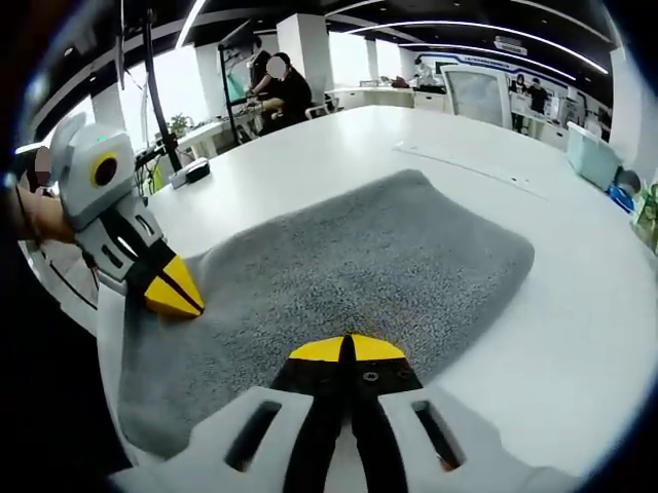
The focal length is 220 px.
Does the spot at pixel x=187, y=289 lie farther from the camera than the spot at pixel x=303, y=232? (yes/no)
No.
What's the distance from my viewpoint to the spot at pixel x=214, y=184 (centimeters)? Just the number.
35.6
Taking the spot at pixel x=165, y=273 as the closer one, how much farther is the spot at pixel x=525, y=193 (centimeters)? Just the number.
10.5
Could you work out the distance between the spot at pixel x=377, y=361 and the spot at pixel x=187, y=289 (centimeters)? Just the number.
14.8
